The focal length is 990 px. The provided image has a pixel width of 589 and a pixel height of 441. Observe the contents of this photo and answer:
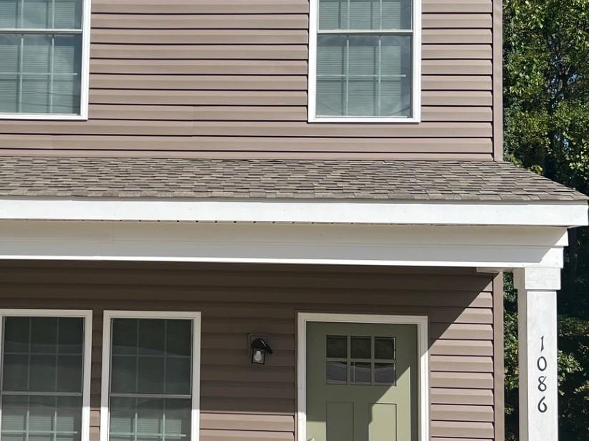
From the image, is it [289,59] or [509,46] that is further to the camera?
[509,46]

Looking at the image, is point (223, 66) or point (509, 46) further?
point (509, 46)

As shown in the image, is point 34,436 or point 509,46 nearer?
point 34,436

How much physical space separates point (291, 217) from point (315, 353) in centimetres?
203

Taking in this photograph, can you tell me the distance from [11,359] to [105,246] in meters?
1.96

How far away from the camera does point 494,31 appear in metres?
8.56

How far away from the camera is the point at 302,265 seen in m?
7.85

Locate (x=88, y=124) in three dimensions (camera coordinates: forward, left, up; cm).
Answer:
(823, 174, 82)

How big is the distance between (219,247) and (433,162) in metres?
2.33

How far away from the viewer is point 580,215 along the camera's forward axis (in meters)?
6.69

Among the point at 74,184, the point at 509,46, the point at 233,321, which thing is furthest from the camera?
the point at 509,46

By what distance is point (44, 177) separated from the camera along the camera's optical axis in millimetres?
7149

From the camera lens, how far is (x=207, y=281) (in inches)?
323

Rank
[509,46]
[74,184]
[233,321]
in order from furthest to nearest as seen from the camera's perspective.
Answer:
[509,46], [233,321], [74,184]

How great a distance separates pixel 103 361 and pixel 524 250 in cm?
346

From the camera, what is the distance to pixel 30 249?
668 centimetres

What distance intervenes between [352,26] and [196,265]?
2409 millimetres

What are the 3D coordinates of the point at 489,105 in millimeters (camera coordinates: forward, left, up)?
(8493, -1582, 951)

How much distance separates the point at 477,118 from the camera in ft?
27.8

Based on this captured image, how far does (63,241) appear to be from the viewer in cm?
669

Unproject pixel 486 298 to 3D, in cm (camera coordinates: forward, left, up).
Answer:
(840, -154, -63)

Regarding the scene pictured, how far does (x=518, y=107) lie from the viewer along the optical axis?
22029 millimetres

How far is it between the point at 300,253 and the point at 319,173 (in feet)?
3.24
